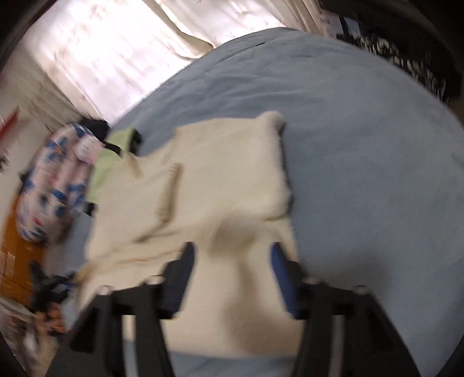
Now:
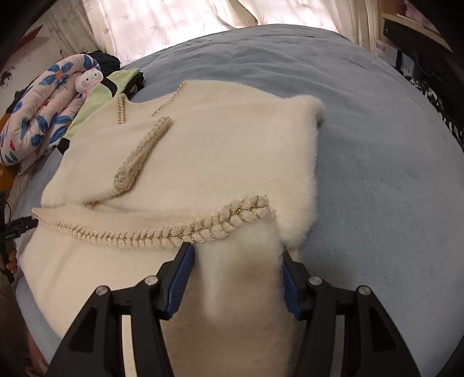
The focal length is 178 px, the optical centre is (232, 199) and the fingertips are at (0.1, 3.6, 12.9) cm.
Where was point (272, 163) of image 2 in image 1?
[255, 170]
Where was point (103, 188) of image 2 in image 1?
[147, 225]
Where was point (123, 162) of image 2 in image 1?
[157, 203]
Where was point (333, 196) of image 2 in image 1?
[302, 176]
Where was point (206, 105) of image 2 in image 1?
[201, 144]
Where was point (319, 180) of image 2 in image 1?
[289, 169]
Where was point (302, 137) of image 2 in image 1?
[268, 147]
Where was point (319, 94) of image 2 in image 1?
[279, 103]
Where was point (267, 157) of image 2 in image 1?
[251, 168]
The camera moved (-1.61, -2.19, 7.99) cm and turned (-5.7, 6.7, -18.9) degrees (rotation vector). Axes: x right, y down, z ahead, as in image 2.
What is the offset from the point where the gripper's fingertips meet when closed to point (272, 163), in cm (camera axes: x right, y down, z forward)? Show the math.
Same point in image 1: (255, 170)
Lens distortion: small
With the camera's turn undone = (255, 170) rotated by (5.7, -6.7, 18.9) degrees = (246, 158)
Parallax in x = 246 - 272 = -26 px
Pixels from centre = 246 - 232 = 14 px
Depth = (focal length · move right - pixels from centre · move ahead) / parallax = (178 · (-1.61) - 14 · 7.99) / (-26) = (-286.58 - 111.86) / (-26) = -398.44 / (-26) = 15.3 cm
Right of the camera = (x - centre x) · depth / focal length = (272 - 232) · 15.3 / 178 = 3.4 cm
Down from the camera = (y - centre y) · depth / focal length = (163 - 199) · 15.3 / 178 = -3.1 cm
Offset = (right, down, depth) - fingertips = (3.4, -3.1, 15.3) - (0.1, 3.6, 12.9) = (3.3, -6.7, 2.4) cm
Between the fingers? no
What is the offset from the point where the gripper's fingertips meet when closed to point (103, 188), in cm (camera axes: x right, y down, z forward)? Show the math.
Same point in image 1: (147, 225)
Lens distortion: too large to triangulate
Depth by eye ≈ 17.2 cm
Right of the camera ≈ -15.5 cm
Down from the camera ≈ -1.4 cm
Offset = (right, down, depth) - fingertips = (-15.5, -1.4, 17.2) - (0.1, 3.6, 12.9) = (-15.6, -5.0, 4.3) cm
Between the fingers? no
